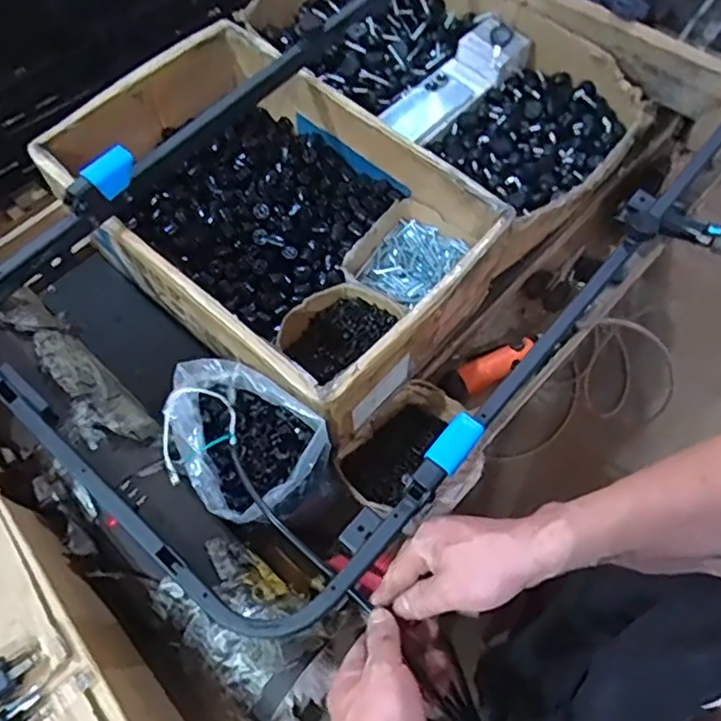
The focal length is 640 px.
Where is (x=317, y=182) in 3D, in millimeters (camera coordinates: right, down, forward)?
(-63, -259, 922)

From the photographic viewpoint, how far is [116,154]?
0.69 meters

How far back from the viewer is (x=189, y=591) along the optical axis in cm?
53.1

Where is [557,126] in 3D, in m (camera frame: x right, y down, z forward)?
(0.307, -0.366, 0.993)

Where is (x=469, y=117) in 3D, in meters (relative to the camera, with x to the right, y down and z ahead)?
(0.170, -0.376, 0.985)

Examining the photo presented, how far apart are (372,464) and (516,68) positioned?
688mm

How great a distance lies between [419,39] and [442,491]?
787mm

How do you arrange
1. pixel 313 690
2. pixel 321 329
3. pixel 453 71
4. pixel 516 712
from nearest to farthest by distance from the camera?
pixel 313 690
pixel 516 712
pixel 321 329
pixel 453 71

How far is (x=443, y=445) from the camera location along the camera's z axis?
21.97 inches

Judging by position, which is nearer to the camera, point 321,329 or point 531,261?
point 321,329

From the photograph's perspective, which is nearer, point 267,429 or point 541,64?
point 267,429

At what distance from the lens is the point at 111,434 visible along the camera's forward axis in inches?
24.79

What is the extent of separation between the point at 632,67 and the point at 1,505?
1.05m

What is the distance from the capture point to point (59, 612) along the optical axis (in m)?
0.51

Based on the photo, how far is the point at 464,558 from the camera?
0.49 meters

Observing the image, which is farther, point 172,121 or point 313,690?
point 172,121

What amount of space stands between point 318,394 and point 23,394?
285mm

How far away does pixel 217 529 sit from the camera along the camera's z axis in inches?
23.79

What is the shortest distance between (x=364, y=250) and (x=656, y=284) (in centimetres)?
93.8

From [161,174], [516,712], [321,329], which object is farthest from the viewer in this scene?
[161,174]

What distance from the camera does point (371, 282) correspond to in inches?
34.43

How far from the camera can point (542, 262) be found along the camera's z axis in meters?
0.96

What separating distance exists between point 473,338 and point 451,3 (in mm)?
596
